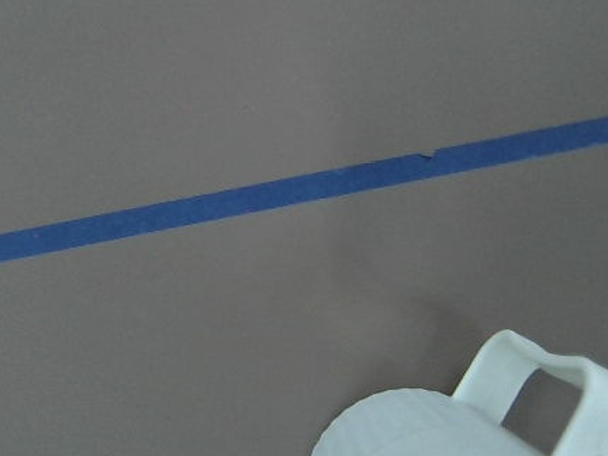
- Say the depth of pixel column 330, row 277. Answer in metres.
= 0.242
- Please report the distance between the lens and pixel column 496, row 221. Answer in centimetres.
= 24.6
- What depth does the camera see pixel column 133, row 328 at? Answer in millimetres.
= 237
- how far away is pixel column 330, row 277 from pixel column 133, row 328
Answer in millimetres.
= 74
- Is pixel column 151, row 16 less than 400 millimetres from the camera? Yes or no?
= yes
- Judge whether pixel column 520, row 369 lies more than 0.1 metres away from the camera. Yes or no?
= yes
